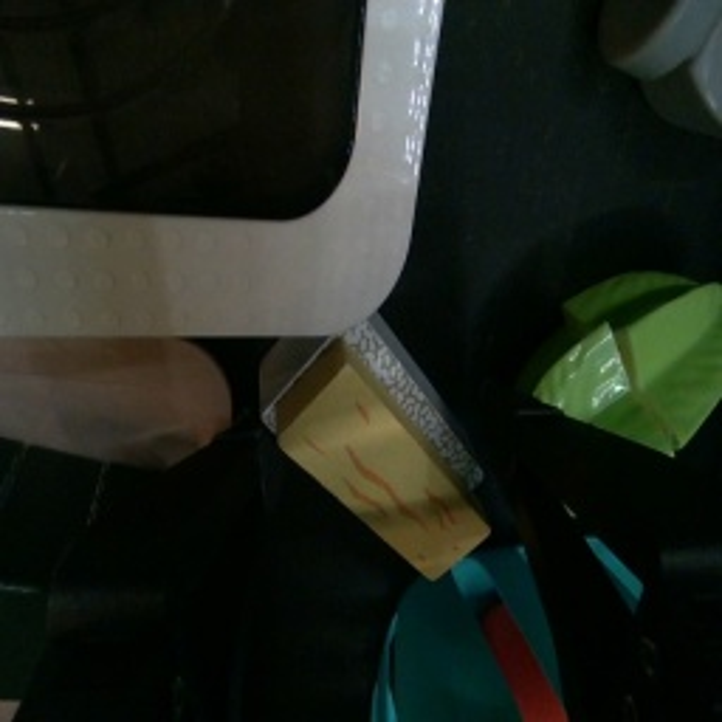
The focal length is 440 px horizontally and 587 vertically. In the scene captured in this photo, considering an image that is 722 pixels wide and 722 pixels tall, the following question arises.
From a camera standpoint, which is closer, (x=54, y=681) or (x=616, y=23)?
(x=54, y=681)

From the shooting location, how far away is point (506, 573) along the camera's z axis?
7.15 inches

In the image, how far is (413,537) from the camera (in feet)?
0.448

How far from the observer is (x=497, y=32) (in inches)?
4.53

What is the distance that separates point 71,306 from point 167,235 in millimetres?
22

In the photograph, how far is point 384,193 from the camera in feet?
0.298

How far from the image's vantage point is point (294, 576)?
0.180m

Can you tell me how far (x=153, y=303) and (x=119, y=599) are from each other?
42 mm

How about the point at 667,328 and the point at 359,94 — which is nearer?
the point at 359,94

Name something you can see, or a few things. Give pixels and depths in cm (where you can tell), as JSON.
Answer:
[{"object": "white scale", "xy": [198, 170]}, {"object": "green leaf", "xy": [638, 353], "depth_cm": 12.9}, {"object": "egg sushi", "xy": [393, 452], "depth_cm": 12.1}]

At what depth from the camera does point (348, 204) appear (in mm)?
90

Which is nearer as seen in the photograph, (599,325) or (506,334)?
(599,325)

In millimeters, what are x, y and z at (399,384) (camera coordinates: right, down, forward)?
(10, 5, 122)

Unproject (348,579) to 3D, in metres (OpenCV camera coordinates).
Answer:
(-0.006, 0.070, 0.188)

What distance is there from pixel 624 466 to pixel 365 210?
6.5 cm

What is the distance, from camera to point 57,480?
0.415ft

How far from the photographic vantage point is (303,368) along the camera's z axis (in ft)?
0.384

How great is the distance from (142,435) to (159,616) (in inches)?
3.08
